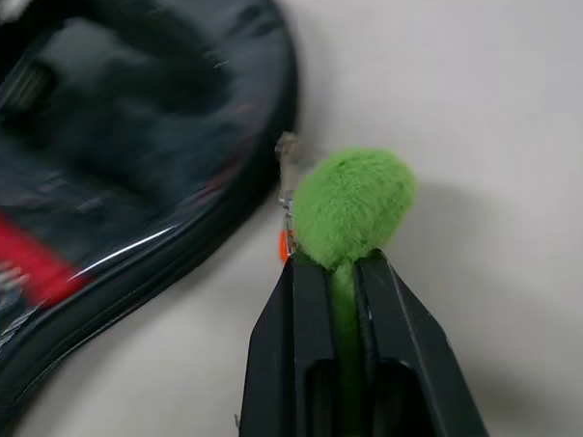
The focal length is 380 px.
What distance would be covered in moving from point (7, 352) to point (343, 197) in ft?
0.307

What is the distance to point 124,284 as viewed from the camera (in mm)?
103

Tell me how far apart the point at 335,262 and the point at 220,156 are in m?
0.056

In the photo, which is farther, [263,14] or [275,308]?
[263,14]

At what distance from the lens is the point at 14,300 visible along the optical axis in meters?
0.101

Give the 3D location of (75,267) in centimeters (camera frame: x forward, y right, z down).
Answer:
(10.2, -5.8, 1.3)

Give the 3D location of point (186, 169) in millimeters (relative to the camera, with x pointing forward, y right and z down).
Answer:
(117, -32, -15)

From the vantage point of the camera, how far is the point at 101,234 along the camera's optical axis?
10.7cm

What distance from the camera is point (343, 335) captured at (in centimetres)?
7.1

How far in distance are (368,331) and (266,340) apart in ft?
0.058

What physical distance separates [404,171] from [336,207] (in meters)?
0.021

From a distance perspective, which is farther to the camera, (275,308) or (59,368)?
(59,368)

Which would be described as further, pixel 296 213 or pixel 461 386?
pixel 296 213

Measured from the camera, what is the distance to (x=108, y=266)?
10.2cm

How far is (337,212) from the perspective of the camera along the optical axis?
0.268 feet

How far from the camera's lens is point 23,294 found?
101mm

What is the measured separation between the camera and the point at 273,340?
6.5 cm

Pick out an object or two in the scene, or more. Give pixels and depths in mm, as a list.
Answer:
- fuzzy lime-green tag (352, 204): 82 mm
